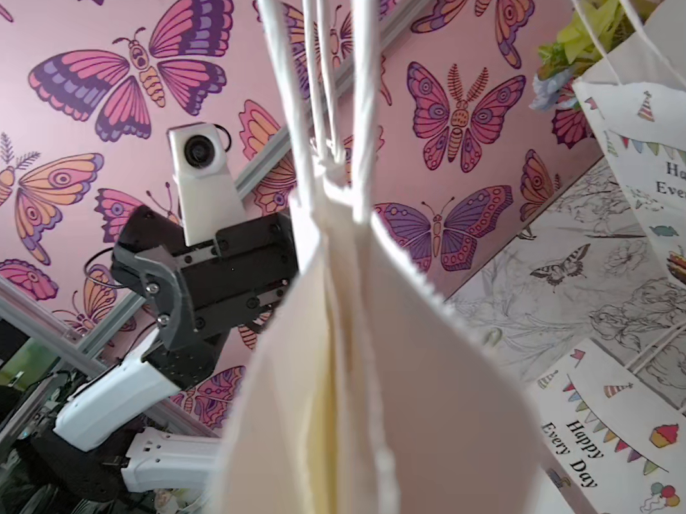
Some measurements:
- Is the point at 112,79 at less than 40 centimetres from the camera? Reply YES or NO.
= NO
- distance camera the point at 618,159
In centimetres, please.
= 43.1
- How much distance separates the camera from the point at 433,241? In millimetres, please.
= 848
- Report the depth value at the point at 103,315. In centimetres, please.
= 78.0
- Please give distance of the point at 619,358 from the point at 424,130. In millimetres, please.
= 462
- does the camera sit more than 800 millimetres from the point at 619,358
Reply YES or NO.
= NO
